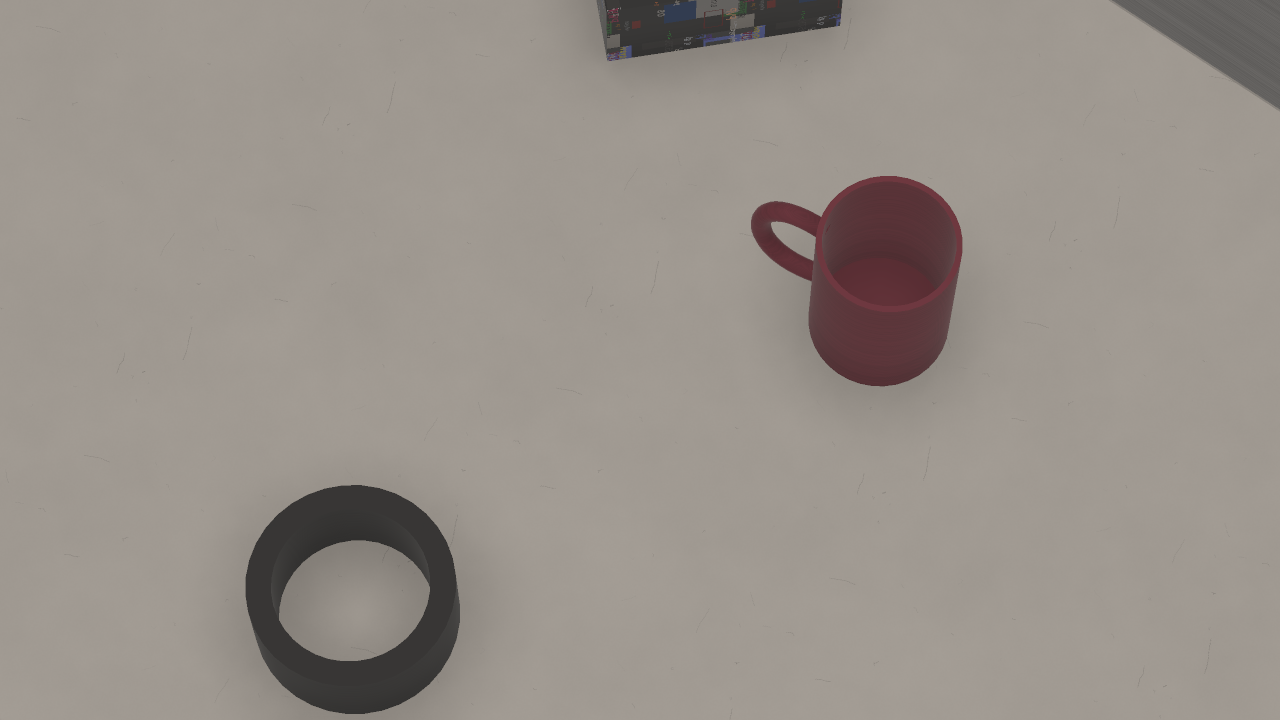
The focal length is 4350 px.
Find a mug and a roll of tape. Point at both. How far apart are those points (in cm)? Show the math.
Mug: at (875, 265), depth ~ 217.9 cm
Roll of tape: at (328, 528), depth ~ 210.8 cm
Gap across the image ~ 29.8 cm
Depth gap = 217.9 - 210.8 = 7.1 cm
Distance = sqrt(gap across the image**2 + depth gap**2) = sqrt(29.8**2 + 7.1**2) = 30.6 cm
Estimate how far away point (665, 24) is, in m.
2.192
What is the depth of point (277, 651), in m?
2.063
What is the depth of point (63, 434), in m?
2.153
